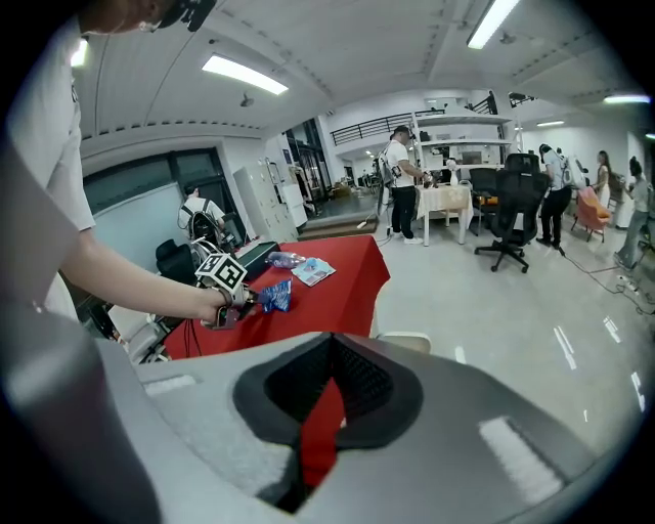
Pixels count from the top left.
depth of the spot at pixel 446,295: 1.2 metres
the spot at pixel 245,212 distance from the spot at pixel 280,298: 3.6 metres
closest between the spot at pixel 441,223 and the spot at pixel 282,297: The spot at pixel 282,297
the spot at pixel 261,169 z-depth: 3.1 metres
